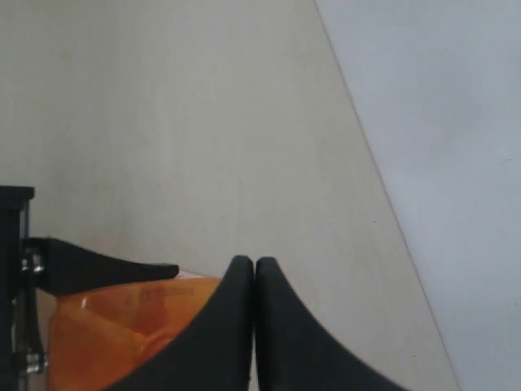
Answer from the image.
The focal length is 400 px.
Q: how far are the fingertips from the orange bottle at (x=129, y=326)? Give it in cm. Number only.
7.4
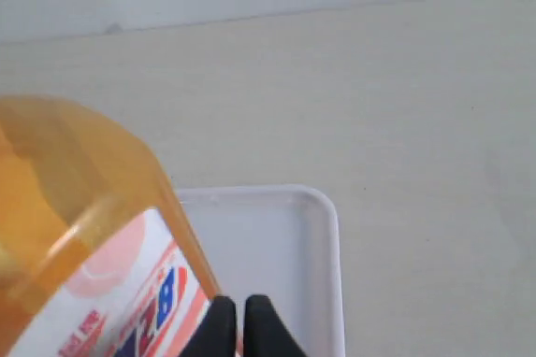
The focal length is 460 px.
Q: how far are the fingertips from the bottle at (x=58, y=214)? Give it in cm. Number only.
5.3
